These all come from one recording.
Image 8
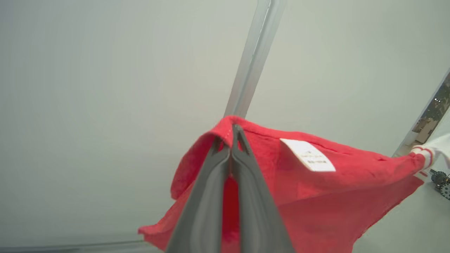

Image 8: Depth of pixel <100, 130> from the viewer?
~37.5 cm

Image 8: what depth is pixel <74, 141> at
~36.6 cm

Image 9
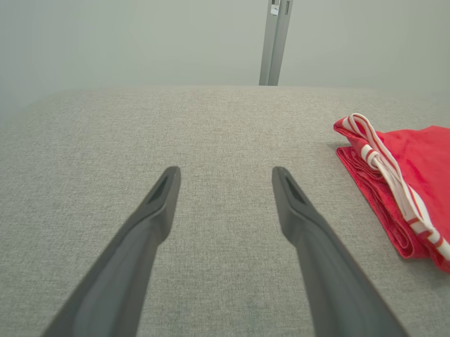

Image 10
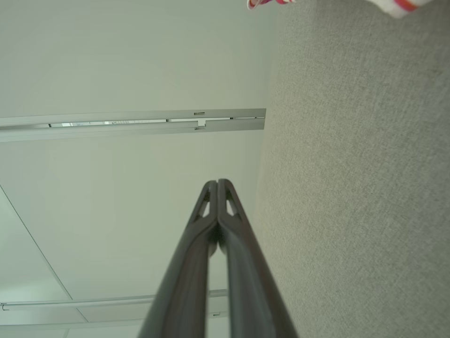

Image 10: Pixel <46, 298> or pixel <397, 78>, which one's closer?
pixel <397, 78>

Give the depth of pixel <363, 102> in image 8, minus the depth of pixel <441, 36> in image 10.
43.6 cm

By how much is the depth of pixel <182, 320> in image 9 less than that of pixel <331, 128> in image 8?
41.6 cm

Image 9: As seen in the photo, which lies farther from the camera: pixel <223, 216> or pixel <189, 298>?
pixel <223, 216>

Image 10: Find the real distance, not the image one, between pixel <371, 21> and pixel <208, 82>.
~58.5 cm

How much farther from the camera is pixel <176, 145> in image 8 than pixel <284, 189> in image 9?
35.9 cm

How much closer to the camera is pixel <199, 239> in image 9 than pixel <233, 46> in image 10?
47.0 cm

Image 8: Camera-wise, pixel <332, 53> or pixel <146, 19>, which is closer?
pixel <146, 19>

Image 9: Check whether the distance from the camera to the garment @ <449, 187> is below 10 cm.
no

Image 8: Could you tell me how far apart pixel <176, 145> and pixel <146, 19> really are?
~29.0 cm

